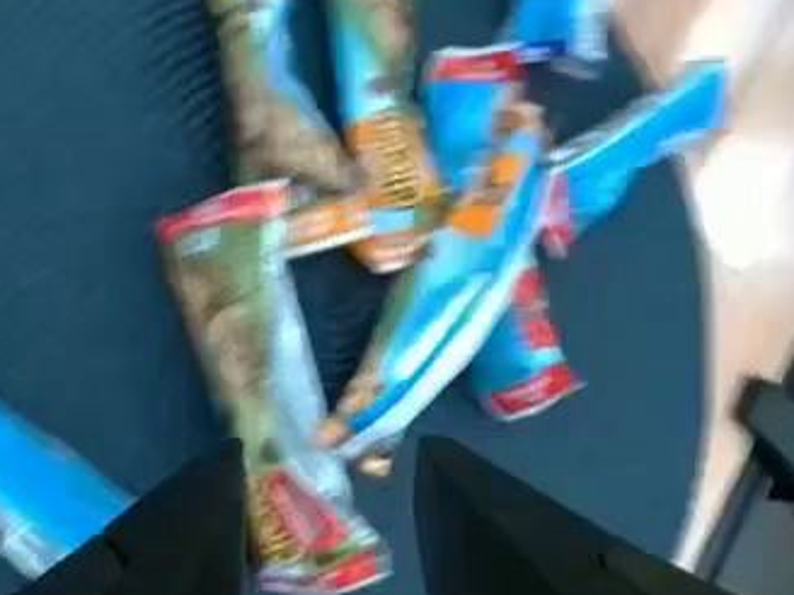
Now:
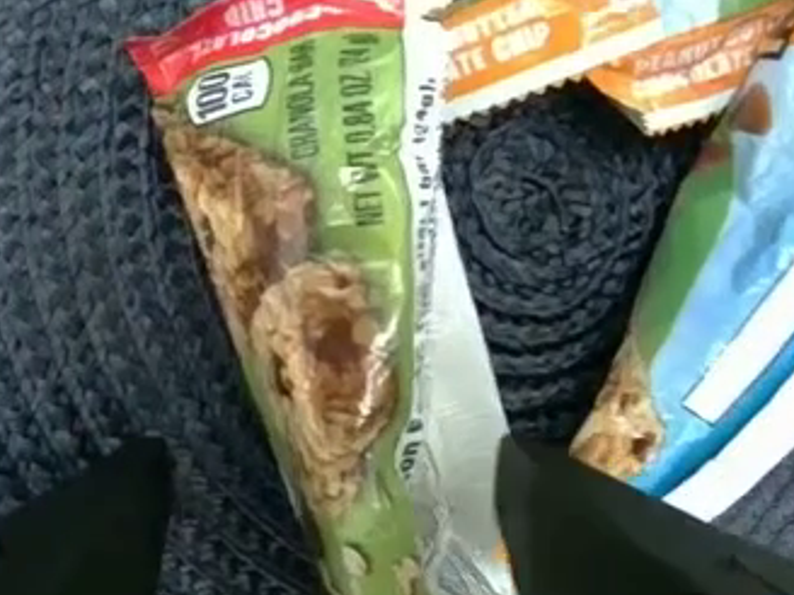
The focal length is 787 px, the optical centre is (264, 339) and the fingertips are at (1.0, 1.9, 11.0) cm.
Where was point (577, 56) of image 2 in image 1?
[341, 235]
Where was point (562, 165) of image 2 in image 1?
[340, 278]
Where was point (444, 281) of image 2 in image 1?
[289, 317]
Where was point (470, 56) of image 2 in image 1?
[297, 232]
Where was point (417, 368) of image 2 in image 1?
[277, 349]
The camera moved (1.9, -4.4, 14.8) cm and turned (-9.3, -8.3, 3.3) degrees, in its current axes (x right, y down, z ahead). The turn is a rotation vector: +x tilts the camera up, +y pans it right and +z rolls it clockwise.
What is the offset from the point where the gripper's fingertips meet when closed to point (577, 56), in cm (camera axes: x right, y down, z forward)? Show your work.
Same point in image 1: (341, 235)
Lens distortion: small
Without the rotation = (341, 235) rotated by (9.3, 8.3, -3.3) degrees = (453, 88)
Parallax in x = 453 - 577 = -124 px
Pixels from centre = 453 - 264 = 189 px
Depth = (focal length * move right - pixels from centre * move ahead) / parallax = (787 * 1.9 - 189 * 14.8) / (-124) = (1495.3 - 2797.2) / (-124) = -1301.9 / (-124) = 10.5 cm
Right of the camera = (x - centre x) * depth / focal length = (577 - 264) * 10.5 / 787 = 4.2 cm
Down from the camera = (y - centre y) * depth / focal length = (56 - 339) * 10.5 / 787 = -3.8 cm
Offset = (right, down, depth) - fingertips = (4.2, -3.8, 10.5) - (1.0, 1.9, 11.0) = (3.2, -5.7, -0.5) cm
If I closed now, would that point be between the fingertips? no
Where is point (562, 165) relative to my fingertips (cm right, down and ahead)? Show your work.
Same point in image 1: (340, 278)
Lens distortion: small
Without the rotation = (340, 278) rotated by (9.3, 8.3, -3.3) degrees = (454, 135)
Parallax in x = 454 - 562 = -108 px
Pixels from centre = 454 - 264 = 190 px
Depth = (focal length * move right - pixels from centre * move ahead) / parallax = (787 * 1.9 - 190 * 14.8) / (-108) = (1495.3 - 2812) / (-108) = -1316.7 / (-108) = 12.2 cm
Right of the camera = (x - centre x) * depth / focal length = (562 - 264) * 12.2 / 787 = 4.6 cm
Down from the camera = (y - centre y) * depth / focal length = (165 - 339) * 12.2 / 787 = -2.7 cm
Offset = (right, down, depth) - fingertips = (4.6, -2.7, 12.2) - (1.0, 1.9, 11.0) = (3.6, -4.6, 1.2) cm
If I closed now, would that point be between the fingertips? no
